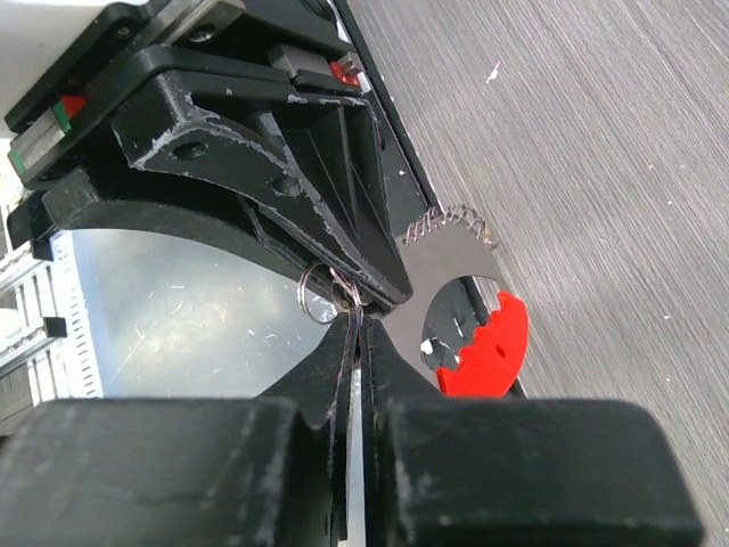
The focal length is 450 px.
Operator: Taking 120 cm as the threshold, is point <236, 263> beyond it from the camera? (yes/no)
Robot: No
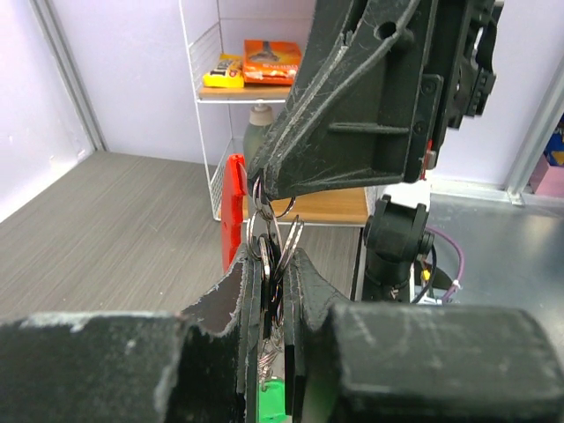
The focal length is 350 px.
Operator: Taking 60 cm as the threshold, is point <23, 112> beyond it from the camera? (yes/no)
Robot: Yes
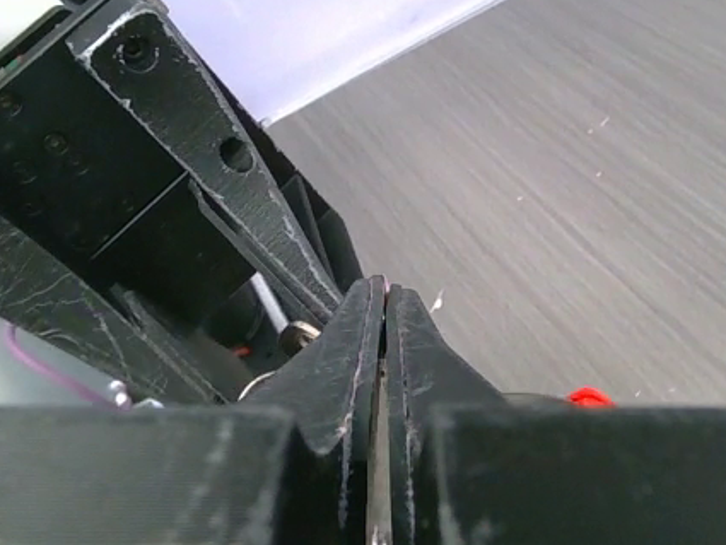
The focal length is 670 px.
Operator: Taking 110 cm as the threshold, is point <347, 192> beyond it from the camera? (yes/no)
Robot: No
